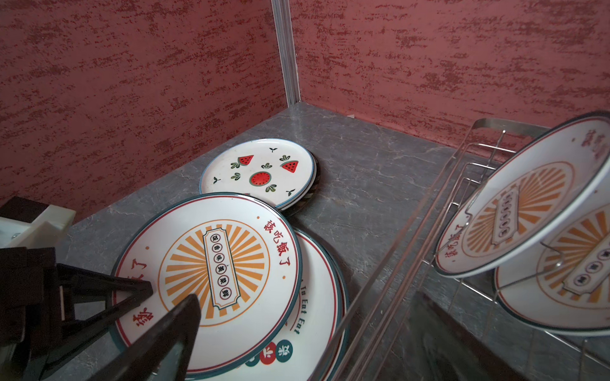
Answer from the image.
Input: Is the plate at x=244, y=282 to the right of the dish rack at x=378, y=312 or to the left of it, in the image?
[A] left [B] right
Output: A
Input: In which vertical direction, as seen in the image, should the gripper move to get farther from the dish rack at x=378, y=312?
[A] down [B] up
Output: B
